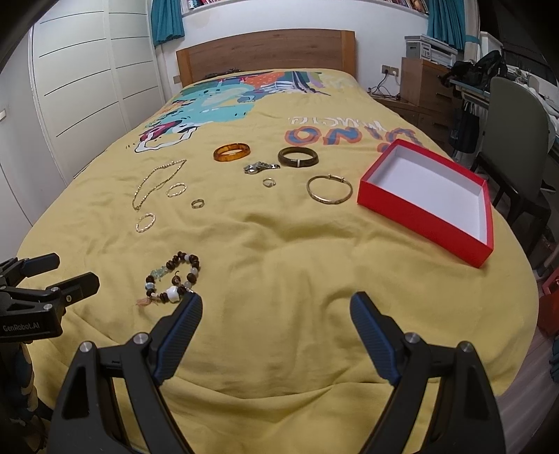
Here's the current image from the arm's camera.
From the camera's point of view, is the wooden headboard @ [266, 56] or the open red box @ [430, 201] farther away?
The wooden headboard.
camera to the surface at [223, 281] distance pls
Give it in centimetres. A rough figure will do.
21 centimetres.
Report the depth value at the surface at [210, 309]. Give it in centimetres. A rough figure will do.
19 centimetres.
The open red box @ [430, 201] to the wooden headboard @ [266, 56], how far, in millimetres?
1828 millimetres.
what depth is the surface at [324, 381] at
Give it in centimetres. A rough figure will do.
15 centimetres.
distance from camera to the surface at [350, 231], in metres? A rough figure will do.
0.25 metres.
